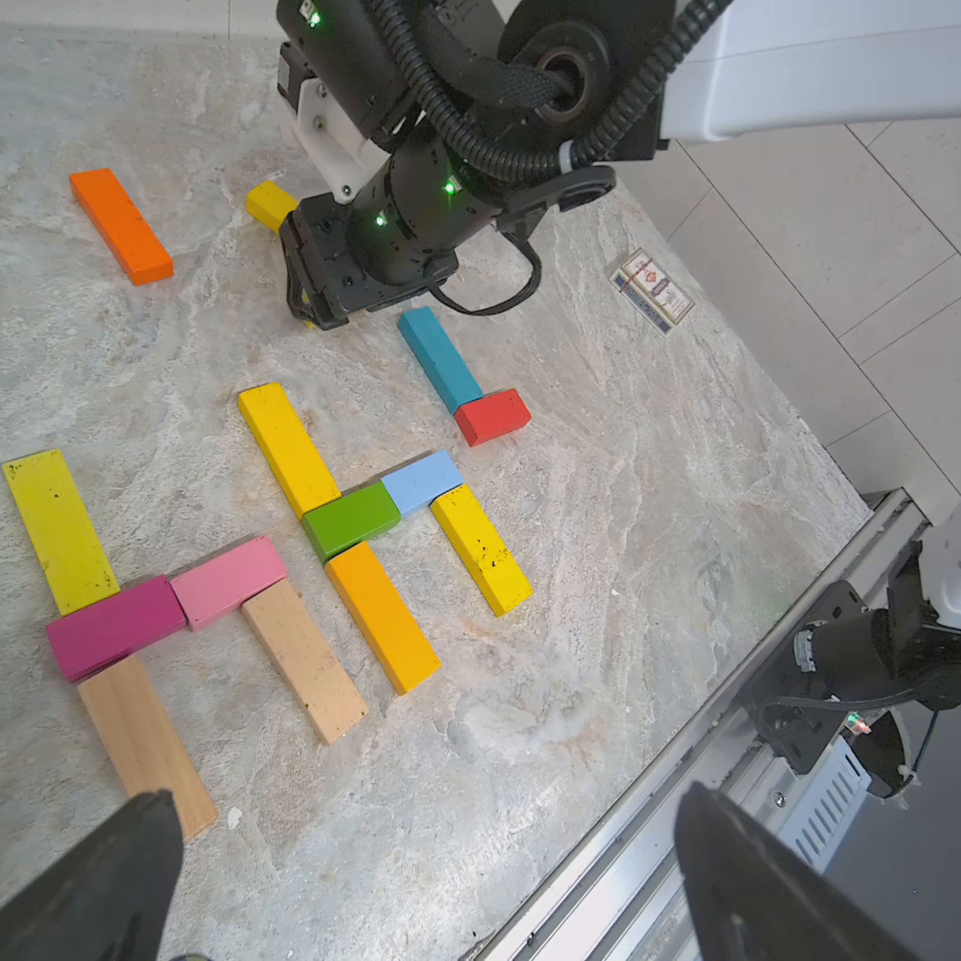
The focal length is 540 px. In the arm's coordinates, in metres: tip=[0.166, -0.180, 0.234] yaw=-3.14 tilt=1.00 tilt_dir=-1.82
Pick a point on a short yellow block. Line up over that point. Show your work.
Short yellow block: at (488, 558)
Going straight down, the gripper lands at: (276, 805)
Offset right in the picture ≈ 0.124 m
Offset up in the picture ≈ 0.143 m
Picture right, in the arm's axes = (cos(yaw), sin(yaw)) = (cos(-3.14), sin(-3.14)) = (-1.000, -0.002)
Picture up, in the arm's axes = (-sin(yaw), cos(yaw)) = (0.002, -1.000)
Move = offset right × picture right + offset up × picture up = 0.124 × (-1.000, -0.002) + 0.143 × (0.002, -1.000) = (-0.124, -0.143) m
Target = tip + move = (0.166, -0.180) + (-0.124, -0.143) = (0.042, -0.323) m
Length of the move = √((-0.124)² + (-0.143)²) = 0.189 m
Lined up to begin with (within 0.02 m)? 0.189 ≥ 0.02, so no
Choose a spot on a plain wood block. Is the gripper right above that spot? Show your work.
Plain wood block: at (279, 618)
Going straight down, the gripper lands at: (276, 805)
Offset right in the picture ≈ -0.011 m
Offset up in the picture ≈ 0.090 m
Picture right, in the arm's axes = (cos(yaw), sin(yaw)) = (cos(-3.14), sin(-3.14)) = (-1.000, -0.002)
Picture up, in the arm's axes = (-sin(yaw), cos(yaw)) = (0.002, -1.000)
Move = offset right × picture right + offset up × picture up = -0.011 × (-1.000, -0.002) + 0.090 × (0.002, -1.000) = (0.011, -0.090) m
Target = tip + move = (0.166, -0.180) + (0.011, -0.090) = (0.177, -0.270) m
Length of the move = √(0.011² + (-0.090)²) = 0.091 m
Lined up (within 0.02 m)? 0.091 ≥ 0.02, so no
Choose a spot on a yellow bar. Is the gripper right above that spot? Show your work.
Yellow bar: at (82, 582)
Going straight down, the gripper lands at: (276, 805)
Offset right in the picture ≈ -0.113 m
Offset up in the picture ≈ 0.097 m
Picture right, in the arm's axes = (cos(yaw), sin(yaw)) = (cos(-3.14), sin(-3.14)) = (-1.000, -0.002)
Picture up, in the arm's axes = (-sin(yaw), cos(yaw)) = (0.002, -1.000)
Move = offset right × picture right + offset up × picture up = -0.113 × (-1.000, -0.002) + 0.097 × (0.002, -1.000) = (0.113, -0.097) m
Target = tip + move = (0.166, -0.180) + (0.113, -0.097) = (0.279, -0.277) m
Length of the move = √(0.113² + (-0.097)²) = 0.149 m
Lined up (within 0.02 m)? 0.149 ≥ 0.02, so no
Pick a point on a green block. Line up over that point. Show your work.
Green block: at (359, 515)
Going straight down, the gripper lands at: (276, 805)
Offset right in the picture ≈ 0.031 m
Offset up in the picture ≈ 0.158 m
Picture right, in the arm's axes = (cos(yaw), sin(yaw)) = (cos(-3.14), sin(-3.14)) = (-1.000, -0.002)
Picture up, in the arm's axes = (-sin(yaw), cos(yaw)) = (0.002, -1.000)
Move = offset right × picture right + offset up × picture up = 0.031 × (-1.000, -0.002) + 0.158 × (0.002, -1.000) = (-0.031, -0.158) m
Target = tip + move = (0.166, -0.180) + (-0.031, -0.158) = (0.135, -0.338) m
Length of the move = √((-0.031)² + (-0.158)²) = 0.161 m
Lined up to begin with (within 0.02 m)? 0.161 ≥ 0.02, so no
